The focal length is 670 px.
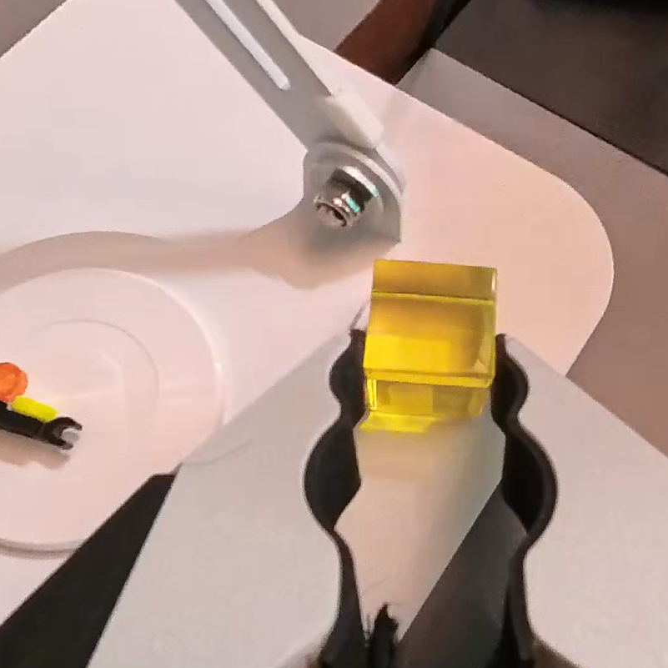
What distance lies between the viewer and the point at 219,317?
0.16 m

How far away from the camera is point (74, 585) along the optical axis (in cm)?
8.0

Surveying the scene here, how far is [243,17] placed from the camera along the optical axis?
5.32 inches

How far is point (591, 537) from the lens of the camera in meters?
0.08

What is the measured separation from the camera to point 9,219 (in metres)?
0.18

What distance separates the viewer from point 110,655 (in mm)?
71

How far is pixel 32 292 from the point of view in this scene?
163 millimetres
